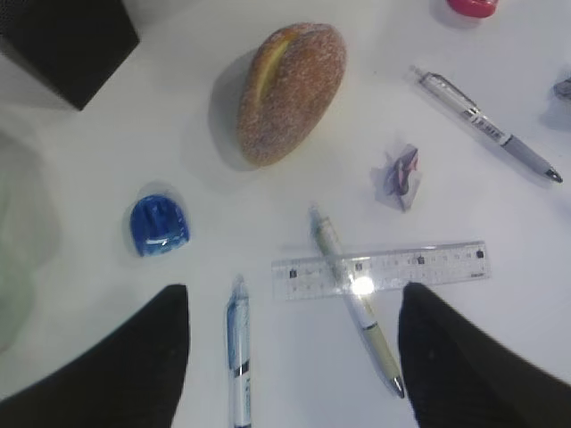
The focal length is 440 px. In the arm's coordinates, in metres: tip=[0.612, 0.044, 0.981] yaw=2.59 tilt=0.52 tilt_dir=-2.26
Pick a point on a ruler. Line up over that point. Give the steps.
Ruler: pixel (433, 265)
Where the gripper would land: (268, 281)
Error right in the picture ≈ 0.125 m
Error up in the picture ≈ 0.014 m
Picture right, in the arm's axes = (cos(yaw), sin(yaw)) = (cos(2.59), sin(2.59)) = (-0.852, 0.524)
Picture up, in the arm's axes = (-sin(yaw), cos(yaw)) = (-0.524, -0.852)
Move = error right × picture right + error up × picture up = 0.125 × (-0.852, 0.524) + 0.014 × (-0.524, -0.852) = (-0.114, 0.054) m
Goal = tip + move = (0.612, 0.044) + (-0.114, 0.054) = (0.498, 0.098) m
Length of the move = √((-0.114)² + 0.054²) = 0.126 m
Lined up before moving (within 0.02 m)? 0.126 ≥ 0.02, so no
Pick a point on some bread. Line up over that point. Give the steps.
Bread: pixel (298, 66)
Where the gripper would land: (268, 281)
Error right in the picture ≈ 0.015 m
Error up in the picture ≈ 0.141 m
Picture right, in the arm's axes = (cos(yaw), sin(yaw)) = (cos(2.59), sin(2.59)) = (-0.852, 0.524)
Picture up, in the arm's axes = (-sin(yaw), cos(yaw)) = (-0.524, -0.852)
Move = error right × picture right + error up × picture up = 0.015 × (-0.852, 0.524) + 0.141 × (-0.524, -0.852) = (-0.087, -0.112) m
Goal = tip + move = (0.612, 0.044) + (-0.087, -0.112) = (0.525, -0.068) m
Length of the move = √((-0.087)² + (-0.112)²) = 0.142 m
Lined up before moving (within 0.02 m)? 0.142 ≥ 0.02, so no
